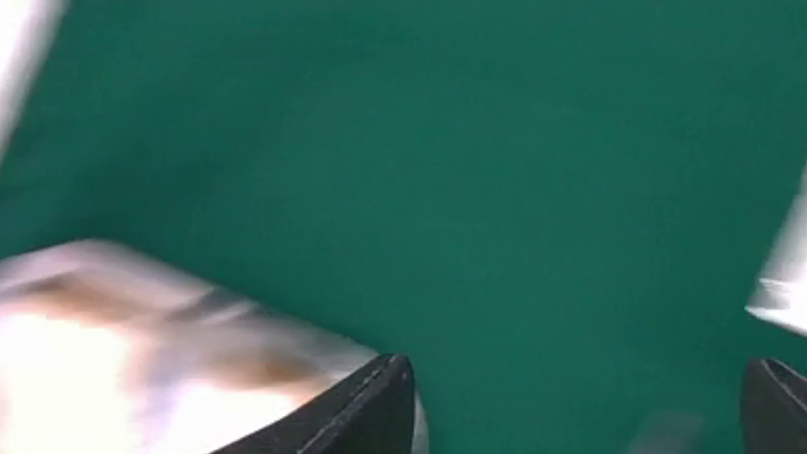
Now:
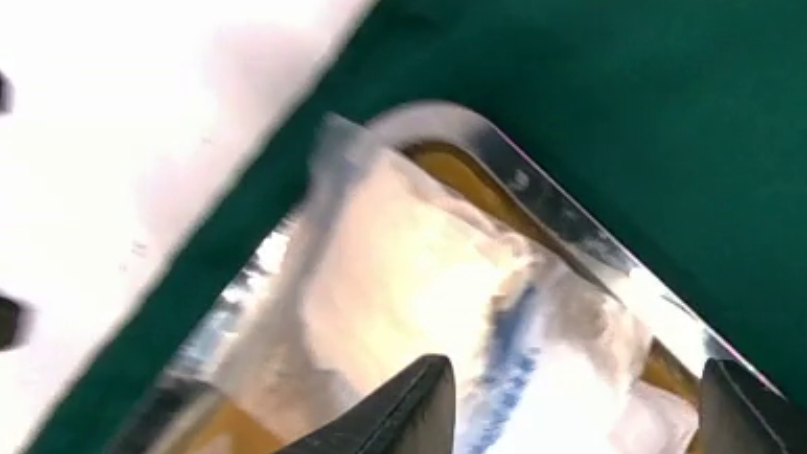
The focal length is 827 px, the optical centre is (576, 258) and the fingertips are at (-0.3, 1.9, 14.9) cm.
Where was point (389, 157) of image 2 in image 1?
[12, 302]
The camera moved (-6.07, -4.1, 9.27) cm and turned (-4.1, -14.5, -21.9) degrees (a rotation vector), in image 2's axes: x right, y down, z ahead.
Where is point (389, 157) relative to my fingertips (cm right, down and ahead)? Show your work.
In image 1: (12, 302)
Lens distortion: too large to triangulate
Estimated depth ≈ 25.7 cm
Right of the camera = (x - centre x) × depth / focal length = (389 - 576) × 25.7 / 827 = -5.8 cm
Down from the camera = (y - centre y) × depth / focal length = (157 - 258) × 25.7 / 827 = -3.1 cm
From the fingertips = (right, down, depth) - fingertips = (-5.8, -3.1, 25.7) - (-0.3, 1.9, 14.9) = (-5.5, -5.0, 10.8) cm
Between the fingers? no
